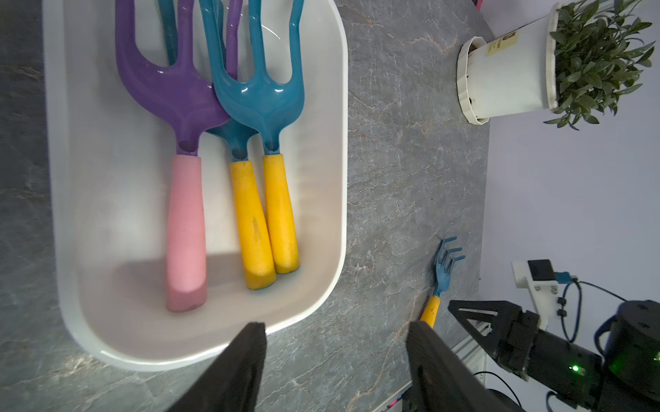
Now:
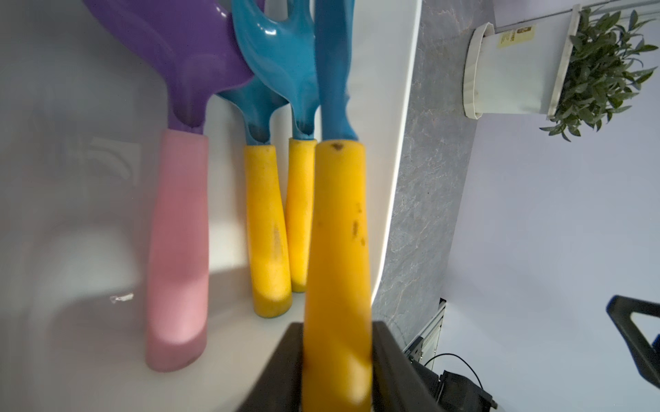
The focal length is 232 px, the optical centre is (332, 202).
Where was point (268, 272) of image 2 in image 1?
[251, 252]
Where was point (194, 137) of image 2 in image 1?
[192, 158]
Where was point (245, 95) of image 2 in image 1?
[228, 130]
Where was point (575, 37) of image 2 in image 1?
[555, 33]
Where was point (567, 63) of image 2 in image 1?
[554, 57]
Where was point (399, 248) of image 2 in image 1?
[402, 252]
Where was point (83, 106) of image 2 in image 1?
[133, 148]
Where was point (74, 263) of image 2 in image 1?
[127, 239]
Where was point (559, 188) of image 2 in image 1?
[594, 182]
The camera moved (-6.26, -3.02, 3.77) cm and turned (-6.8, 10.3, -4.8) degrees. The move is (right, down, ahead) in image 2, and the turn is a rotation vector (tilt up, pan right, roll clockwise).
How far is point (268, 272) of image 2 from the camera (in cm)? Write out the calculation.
Same point in image 1: (251, 252)
Lens distortion: small
Corrected for the turn = (251, 252) rotated by (6.8, -10.3, 4.8) degrees = (199, 218)
Disparity in x = 199 − 268 = -69 px
Pixels from centre = 199 − 332 = -133 px
Depth = (focal length × move right − pixels from centre × move ahead) / disparity = (232 × (-6.26) − (-133) × 3.77) / (-69) = (-1452.32 − (-501.41)) / (-69) = -950.91 / (-69) = 13.8 cm
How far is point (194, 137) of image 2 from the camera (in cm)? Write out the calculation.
Same point in image 1: (192, 158)
Lens distortion: small
Corrected for the turn = (192, 158) rotated by (6.8, -10.3, 4.8) degrees = (127, 104)
Disparity in x = 127 − 194 = -67 px
Pixels from centre = 127 − 332 = -205 px
Depth = (focal length × move right − pixels from centre × move ahead) / disparity = (232 × (-6.26) − (-205) × 3.77) / (-67) = (-1452.32 − (-772.85)) / (-67) = -679.47 / (-67) = 10.1 cm
